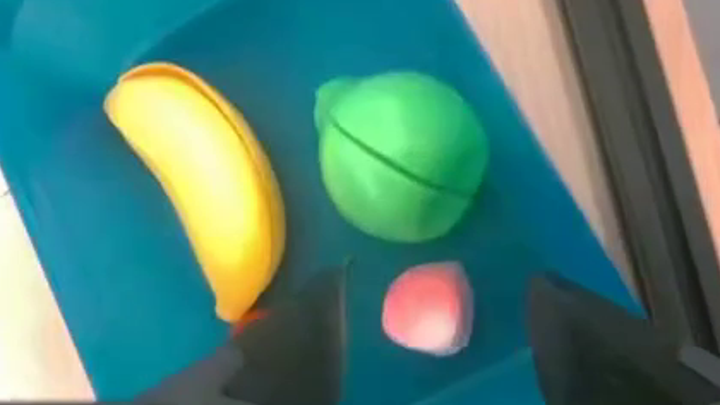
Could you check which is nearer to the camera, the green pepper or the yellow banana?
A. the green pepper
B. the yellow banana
A

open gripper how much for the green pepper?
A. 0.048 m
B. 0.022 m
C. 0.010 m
A

